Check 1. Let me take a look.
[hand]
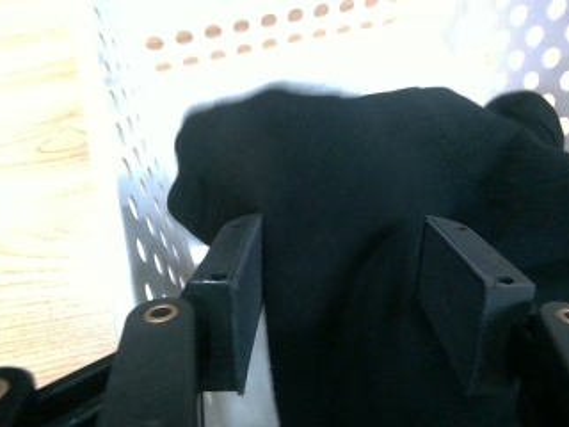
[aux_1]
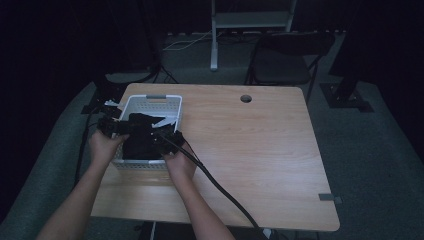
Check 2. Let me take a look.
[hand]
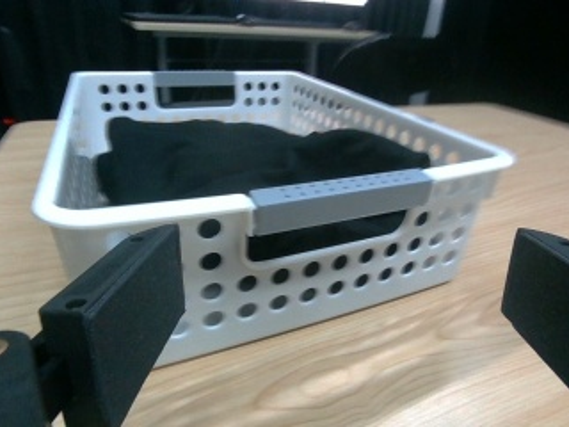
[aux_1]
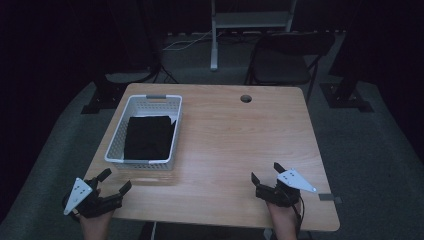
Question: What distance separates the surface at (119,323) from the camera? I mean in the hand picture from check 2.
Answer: 6.8 centimeters

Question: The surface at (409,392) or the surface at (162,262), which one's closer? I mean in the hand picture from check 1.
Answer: The surface at (409,392)

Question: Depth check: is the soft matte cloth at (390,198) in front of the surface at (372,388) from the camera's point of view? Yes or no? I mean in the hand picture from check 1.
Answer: No

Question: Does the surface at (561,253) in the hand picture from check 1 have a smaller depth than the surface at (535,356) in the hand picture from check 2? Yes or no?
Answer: Yes

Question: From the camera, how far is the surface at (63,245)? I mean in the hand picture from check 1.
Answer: 19.7 centimeters

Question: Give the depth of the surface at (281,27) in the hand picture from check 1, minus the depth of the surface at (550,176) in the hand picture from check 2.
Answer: -18.2 centimeters

